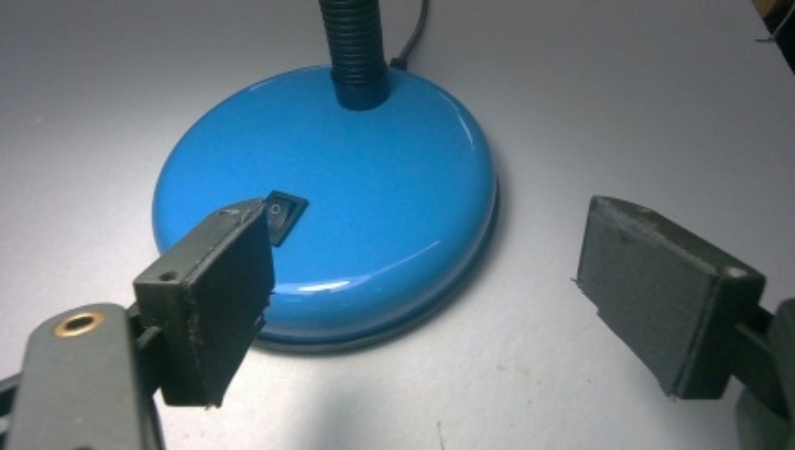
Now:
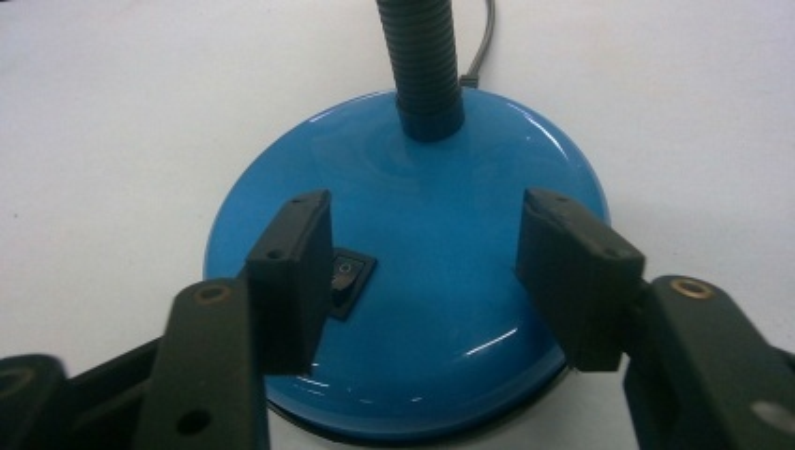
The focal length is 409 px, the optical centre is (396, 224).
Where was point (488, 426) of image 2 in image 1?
[397, 335]
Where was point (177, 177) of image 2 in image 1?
[116, 134]
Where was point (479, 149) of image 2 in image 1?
[400, 117]
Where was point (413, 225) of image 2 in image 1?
[341, 175]
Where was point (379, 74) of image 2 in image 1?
[319, 52]
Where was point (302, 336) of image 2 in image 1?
on the gripper
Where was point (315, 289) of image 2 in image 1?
on the gripper
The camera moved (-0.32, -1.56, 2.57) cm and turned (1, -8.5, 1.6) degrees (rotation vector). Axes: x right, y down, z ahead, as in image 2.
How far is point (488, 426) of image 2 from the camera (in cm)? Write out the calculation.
In image 1: (397, 335)
Lens distortion: small
With the camera's turn undone = (397, 335) rotated by (-1, 8.5, -1.6) degrees = (462, 343)
Parallax in y = 343 − 426 = -83 px
Pixels from centre = 343 − 224 = 119 px
Depth = (focal length × move down − pixels from centre × move ahead) ÷ parallax = (409 × (-1.56) − 119 × 2.57) ÷ (-83) = (-638.04 − 305.83) ÷ (-83) = -943.87 ÷ (-83) = 11.4 cm
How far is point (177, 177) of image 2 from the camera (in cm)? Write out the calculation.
In image 1: (116, 134)
Lens distortion: small
With the camera's turn undone = (116, 134) rotated by (-1, 8.5, -1.6) degrees = (196, 155)
Parallax in y = 155 − 177 = -22 px
Pixels from centre = 155 − 224 = -69 px
Depth = (focal length × move down − pixels from centre × move ahead) ÷ parallax = (409 × (-1.56) − (-69) × 2.57) ÷ (-22) = (-638.04 − (-177.33)) ÷ (-22) = -460.71 ÷ (-22) = 20.9 cm
